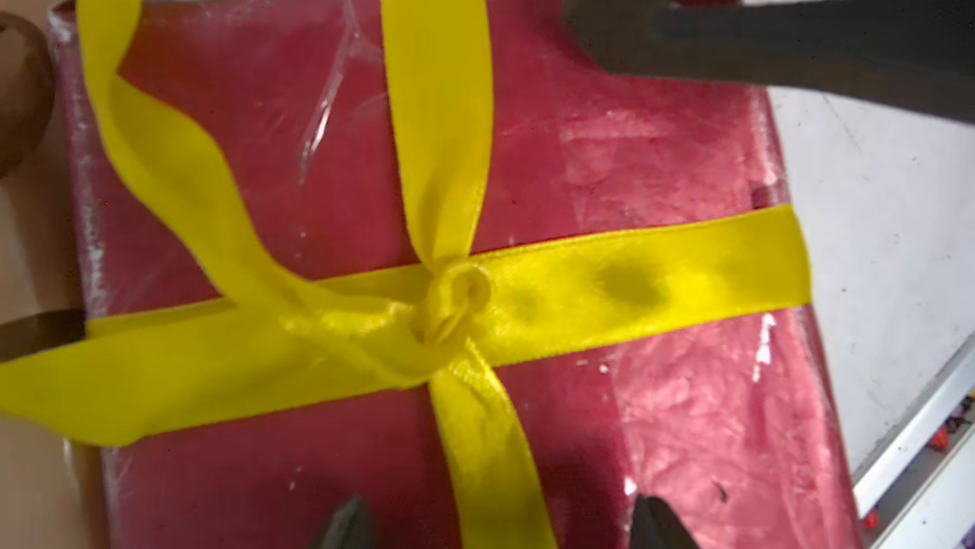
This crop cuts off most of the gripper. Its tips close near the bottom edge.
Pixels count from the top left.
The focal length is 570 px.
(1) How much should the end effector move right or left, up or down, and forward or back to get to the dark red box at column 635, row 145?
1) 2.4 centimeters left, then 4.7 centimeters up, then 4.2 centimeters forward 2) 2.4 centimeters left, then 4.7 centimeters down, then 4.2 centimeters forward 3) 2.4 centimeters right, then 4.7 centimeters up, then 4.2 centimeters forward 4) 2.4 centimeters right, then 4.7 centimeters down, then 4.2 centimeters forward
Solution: 3)
